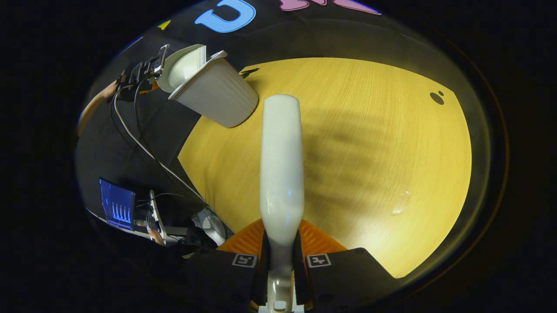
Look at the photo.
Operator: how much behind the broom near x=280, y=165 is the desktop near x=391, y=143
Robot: 98 millimetres.
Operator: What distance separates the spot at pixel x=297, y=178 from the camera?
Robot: 96 millimetres.
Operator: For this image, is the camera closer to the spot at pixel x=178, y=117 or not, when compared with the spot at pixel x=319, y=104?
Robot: No.
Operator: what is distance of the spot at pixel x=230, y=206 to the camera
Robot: 331 millimetres.
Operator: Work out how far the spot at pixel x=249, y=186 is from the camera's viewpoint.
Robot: 321 millimetres.
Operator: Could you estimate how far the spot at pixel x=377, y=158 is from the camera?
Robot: 202 millimetres.
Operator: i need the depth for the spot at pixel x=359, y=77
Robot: 266 millimetres.
